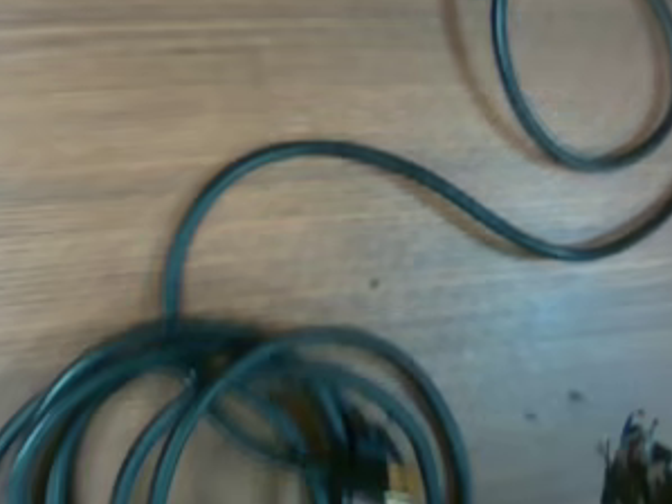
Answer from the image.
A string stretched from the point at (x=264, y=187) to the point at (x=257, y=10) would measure 65 millimetres.
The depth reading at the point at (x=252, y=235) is 257 millimetres.
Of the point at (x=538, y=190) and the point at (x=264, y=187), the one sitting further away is the point at (x=538, y=190).
